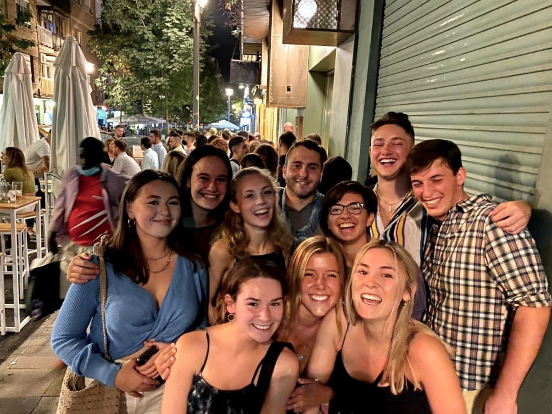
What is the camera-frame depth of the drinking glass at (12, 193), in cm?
547.7
